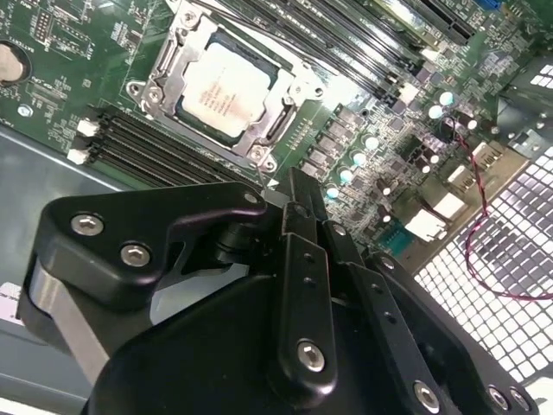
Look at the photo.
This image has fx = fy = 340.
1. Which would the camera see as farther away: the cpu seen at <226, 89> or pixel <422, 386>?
the cpu seen at <226, 89>
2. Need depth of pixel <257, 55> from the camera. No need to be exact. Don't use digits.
one hundred ninety-three millimetres
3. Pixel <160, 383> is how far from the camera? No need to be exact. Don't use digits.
fifty-four millimetres
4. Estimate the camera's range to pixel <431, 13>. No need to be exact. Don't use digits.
one hundred eighty-two millimetres
